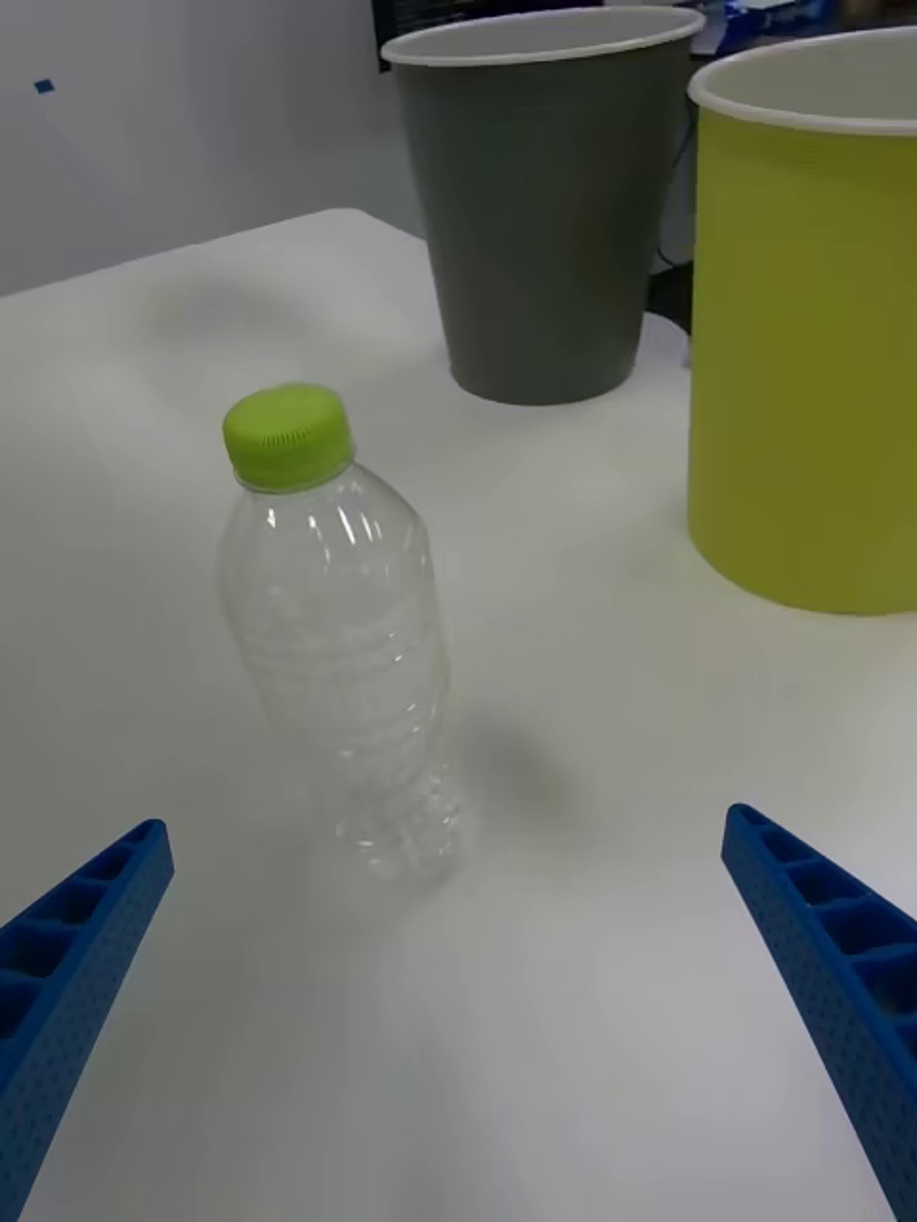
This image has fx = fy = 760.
Which is nearest the camera out of the lime-green cap seen at (x=287, y=434) and the bottle seen at (x=344, y=650)? Answer in a sentence.
=> Between the lime-green cap seen at (x=287, y=434) and the bottle seen at (x=344, y=650), the lens is nearest to the lime-green cap.
check: width of the bottle seen at (x=344, y=650) < 10 centimeters?
=> Yes.
What width must the gripper clear to close on the lime-green cap seen at (x=287, y=434)? [cm] Answer in a sentence.
=> From the image, the width of the lime-green cap seen at (x=287, y=434) is estimated at 3.1 centimeters.
Can you estimate how far the lime-green cap seen at (x=287, y=434) is from the bottle seen at (x=344, y=650)? [cm] Answer in a sentence.
=> The bottle seen at (x=344, y=650) and the lime-green cap seen at (x=287, y=434) sit about 6.2 centimeters from each other.
